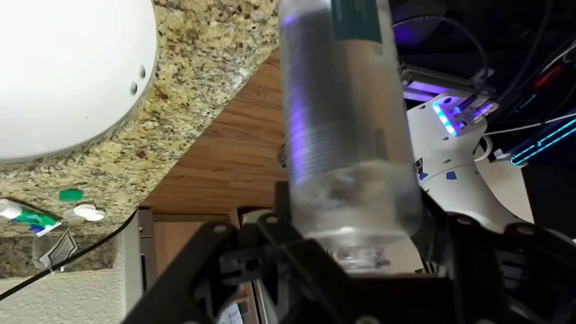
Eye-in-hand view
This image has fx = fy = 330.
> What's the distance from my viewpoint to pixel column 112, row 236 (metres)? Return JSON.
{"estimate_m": 0.694}
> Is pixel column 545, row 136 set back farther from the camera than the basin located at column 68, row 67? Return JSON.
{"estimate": true}
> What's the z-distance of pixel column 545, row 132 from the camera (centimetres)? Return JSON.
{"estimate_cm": 88.8}
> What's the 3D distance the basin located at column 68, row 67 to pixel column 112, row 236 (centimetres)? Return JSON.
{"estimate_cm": 47.0}
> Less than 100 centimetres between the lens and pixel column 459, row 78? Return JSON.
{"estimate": true}
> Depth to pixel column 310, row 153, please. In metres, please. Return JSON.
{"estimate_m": 0.135}
